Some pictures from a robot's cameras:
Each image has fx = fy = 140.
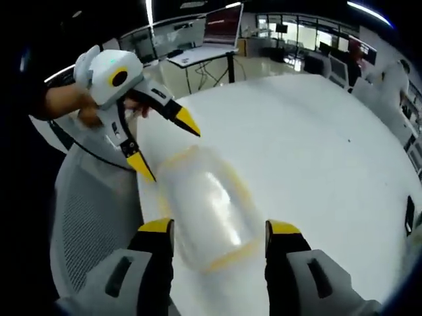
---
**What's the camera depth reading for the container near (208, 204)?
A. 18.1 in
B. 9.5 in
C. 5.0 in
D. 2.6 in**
B.

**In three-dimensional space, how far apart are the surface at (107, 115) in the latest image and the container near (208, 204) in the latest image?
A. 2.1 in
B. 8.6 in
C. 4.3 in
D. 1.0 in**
B.

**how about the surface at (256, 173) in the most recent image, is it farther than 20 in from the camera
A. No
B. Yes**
A.

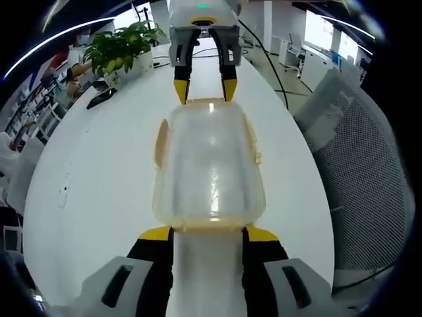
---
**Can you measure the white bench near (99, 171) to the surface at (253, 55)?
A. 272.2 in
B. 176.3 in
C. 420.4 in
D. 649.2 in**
B.

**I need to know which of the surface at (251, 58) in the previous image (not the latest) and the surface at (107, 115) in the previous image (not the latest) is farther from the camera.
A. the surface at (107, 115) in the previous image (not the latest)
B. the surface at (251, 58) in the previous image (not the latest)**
B.

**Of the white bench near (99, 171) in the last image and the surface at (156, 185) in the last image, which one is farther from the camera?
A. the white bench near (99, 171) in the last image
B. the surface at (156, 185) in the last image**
A.

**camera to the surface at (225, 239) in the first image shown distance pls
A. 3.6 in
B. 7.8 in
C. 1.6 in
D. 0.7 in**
B.

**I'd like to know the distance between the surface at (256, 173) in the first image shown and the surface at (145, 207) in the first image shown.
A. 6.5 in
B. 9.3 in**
B.

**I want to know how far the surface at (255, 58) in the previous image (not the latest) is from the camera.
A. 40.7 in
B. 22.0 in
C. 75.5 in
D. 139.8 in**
D.

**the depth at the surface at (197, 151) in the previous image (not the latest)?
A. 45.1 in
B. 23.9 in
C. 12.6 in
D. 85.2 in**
C.

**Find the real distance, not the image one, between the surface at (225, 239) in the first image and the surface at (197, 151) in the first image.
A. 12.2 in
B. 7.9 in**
B.

